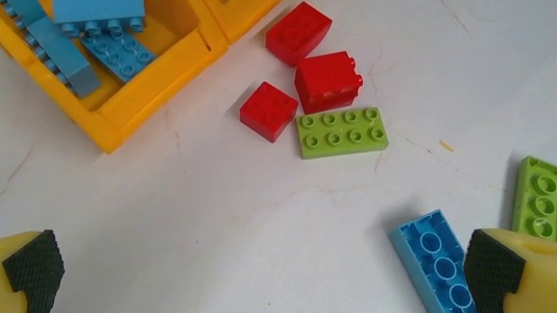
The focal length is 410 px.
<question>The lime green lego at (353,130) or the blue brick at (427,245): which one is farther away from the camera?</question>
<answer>The lime green lego.</answer>
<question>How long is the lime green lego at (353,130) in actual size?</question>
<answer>Around 63 millimetres.</answer>
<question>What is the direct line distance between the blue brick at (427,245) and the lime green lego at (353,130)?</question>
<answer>Around 89 millimetres.</answer>
